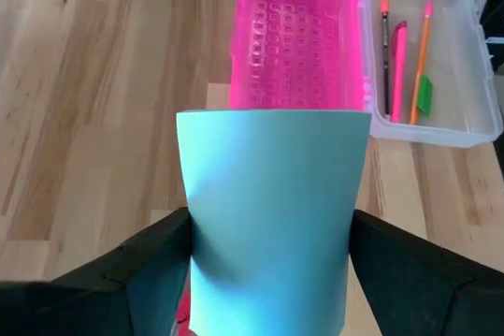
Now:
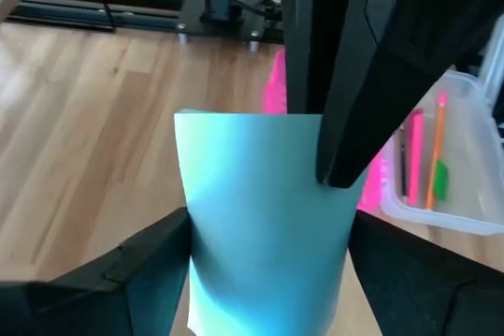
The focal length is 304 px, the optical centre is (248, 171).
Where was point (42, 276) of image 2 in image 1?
[17, 226]
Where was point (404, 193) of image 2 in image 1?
[387, 110]
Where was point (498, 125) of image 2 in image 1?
[485, 37]
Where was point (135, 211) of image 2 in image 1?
[106, 152]
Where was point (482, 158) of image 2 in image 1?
[467, 70]
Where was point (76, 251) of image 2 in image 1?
[49, 198]
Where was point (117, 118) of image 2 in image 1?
[74, 55]
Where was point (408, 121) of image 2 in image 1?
[391, 36]
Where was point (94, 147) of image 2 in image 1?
[53, 89]
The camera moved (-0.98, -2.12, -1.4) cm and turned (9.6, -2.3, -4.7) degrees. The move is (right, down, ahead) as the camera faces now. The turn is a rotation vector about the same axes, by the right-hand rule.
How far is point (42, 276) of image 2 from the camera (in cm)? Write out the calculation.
Same point in image 1: (17, 226)
Lens distortion: small
Without the rotation = (17, 226) rotated by (-9.6, 2.3, 4.7) degrees = (21, 259)
Shift in x = 21 - 42 = -21 px
Pixels from centre = 21 - 248 = -227 px
Depth = (focal length × move right - pixels from centre × move ahead) / shift = (304 × (-0.98) - (-227) × (-1.4)) / (-21) = (-297.92 - 317.8) / (-21) = -615.72 / (-21) = 29.3 cm
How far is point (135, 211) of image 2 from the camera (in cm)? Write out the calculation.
Same point in image 1: (106, 152)
Lens distortion: small
Without the rotation = (106, 152) rotated by (-9.6, 2.3, 4.7) degrees = (120, 192)
Shift in y = 192 - 211 = -19 px
Pixels from centre = 192 - 171 = 21 px
Depth = (focal length × move down - pixels from centre × move ahead) / shift = (304 × (-2.12) - 21 × (-1.4)) / (-19) = (-644.48 - (-29.4)) / (-19) = -615.08 / (-19) = 32.4 cm
